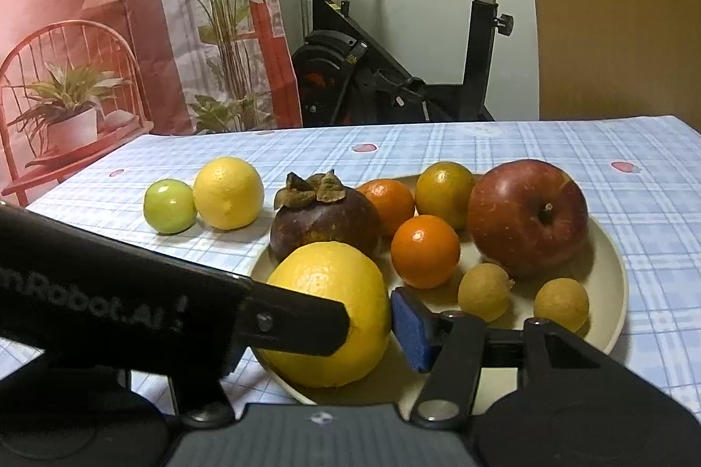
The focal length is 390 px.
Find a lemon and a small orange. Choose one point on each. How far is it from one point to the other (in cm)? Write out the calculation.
Lemon: at (228, 192), depth: about 28.6 cm
Small orange: at (424, 244), depth: about 19.0 cm
Difference across the image: about 12.2 cm
Depth difference = 28.6 - 19.0 = 9.6 cm
Total distance = sqrt(difference across the image^2 + depth difference^2) = sqrt(12.2^2 + 9.6^2) = 15.5 cm
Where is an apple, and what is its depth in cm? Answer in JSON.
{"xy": [527, 211], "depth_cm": 17.0}
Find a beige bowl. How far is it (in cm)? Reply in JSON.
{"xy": [392, 382], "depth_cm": 15.2}
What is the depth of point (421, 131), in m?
0.444
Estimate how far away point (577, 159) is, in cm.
31.1
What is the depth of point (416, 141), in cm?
41.8
